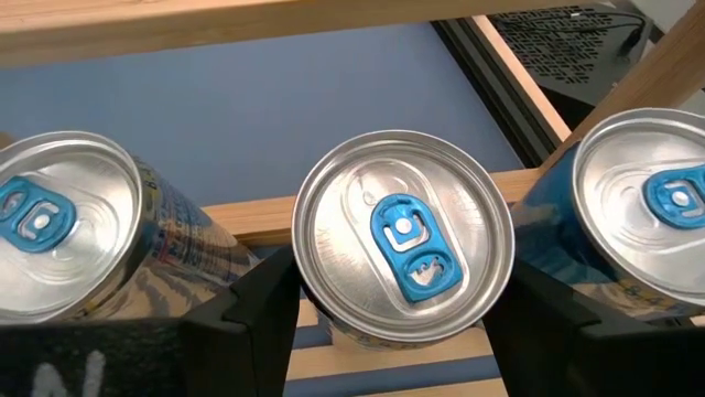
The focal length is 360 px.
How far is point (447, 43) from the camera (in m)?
0.287
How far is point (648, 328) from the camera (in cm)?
6.1
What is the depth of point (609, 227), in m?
0.085
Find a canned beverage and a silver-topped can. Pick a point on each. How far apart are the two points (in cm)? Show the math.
Canned beverage: at (402, 236), depth ~ 8.2 cm
Silver-topped can: at (608, 216), depth ~ 8.7 cm
Difference in the image plane ~ 5.1 cm
Depth difference = 8.7 - 8.2 = 0.5 cm
Distance = sqrt(difference in the image plane**2 + depth difference**2) = sqrt(5.1**2 + 0.5**2) = 5.1 cm
